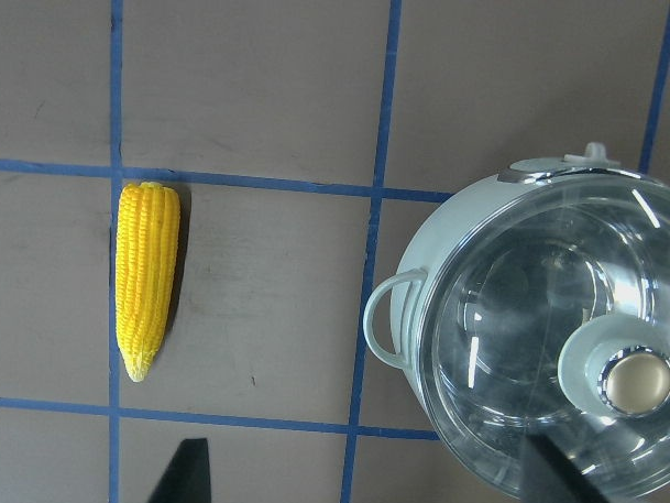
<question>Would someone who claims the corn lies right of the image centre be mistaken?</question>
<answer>yes</answer>
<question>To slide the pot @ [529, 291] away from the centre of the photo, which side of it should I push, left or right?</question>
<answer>left</answer>
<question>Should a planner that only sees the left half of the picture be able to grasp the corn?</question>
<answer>yes</answer>
